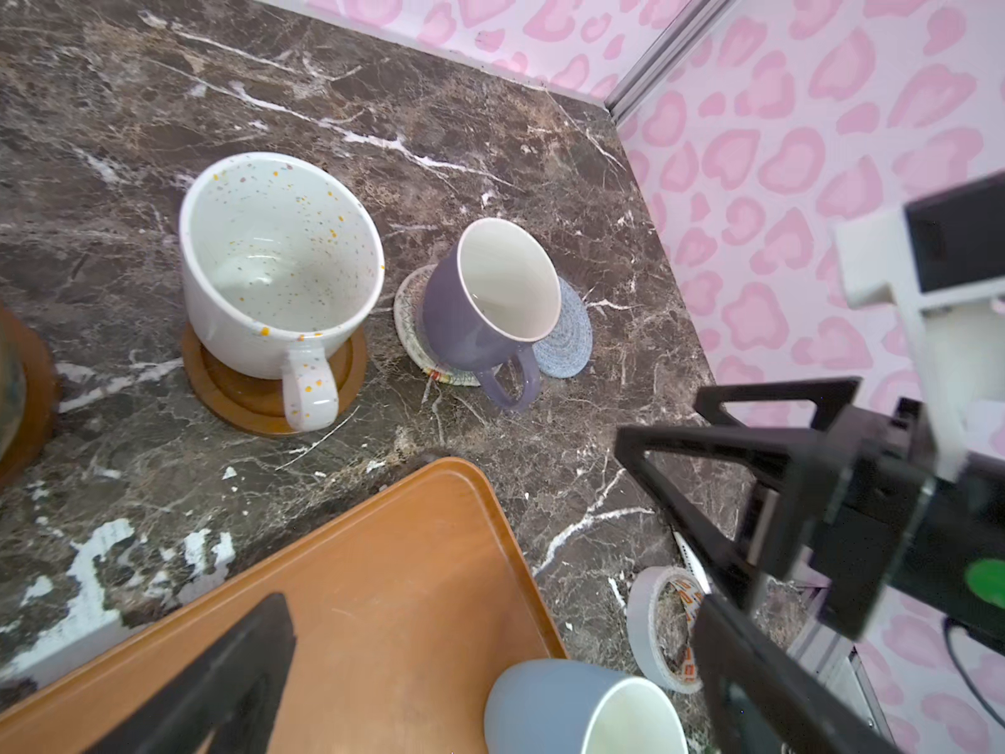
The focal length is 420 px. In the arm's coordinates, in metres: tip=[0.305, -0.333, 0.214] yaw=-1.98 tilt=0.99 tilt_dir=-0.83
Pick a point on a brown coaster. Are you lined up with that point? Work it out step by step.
Brown coaster: at (254, 398)
Going straight down, the gripper lands at: (305, 591)
Offset right in the image ≈ -0.046 m
Offset up in the image ≈ 0.102 m
Image right, in the arm's axes = (cos(yaw), sin(yaw)) = (cos(-1.98), sin(-1.98)) = (-0.398, -0.917)
Image up, in the arm's axes = (-sin(yaw), cos(yaw)) = (0.917, -0.398)
Move = offset right × image right + offset up × image up = -0.046 × (-0.398, -0.917) + 0.102 × (0.917, -0.398) = (0.112, 0.002) m
Target = tip + move = (0.305, -0.333) + (0.112, 0.002) = (0.417, -0.331) m
Length of the move = √(0.112² + 0.002²) = 0.112 m
Lined up (within 0.02 m)? 0.112 ≥ 0.02, so no
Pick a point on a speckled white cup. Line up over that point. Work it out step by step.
Speckled white cup: at (281, 261)
Going straight down, the gripper lands at: (305, 591)
Offset right in the image ≈ -0.048 m
Offset up in the image ≈ 0.187 m
Image right, in the arm's axes = (cos(yaw), sin(yaw)) = (cos(-1.98), sin(-1.98)) = (-0.398, -0.917)
Image up, in the arm's axes = (-sin(yaw), cos(yaw)) = (0.917, -0.398)
Move = offset right × image right + offset up × image up = -0.048 × (-0.398, -0.917) + 0.187 × (0.917, -0.398) = (0.191, -0.030) m
Target = tip + move = (0.305, -0.333) + (0.191, -0.030) = (0.496, -0.363) m
Length of the move = √(0.191² + (-0.030)²) = 0.193 m
Lined up already (within 0.02 m)? 0.193 ≥ 0.02, so no
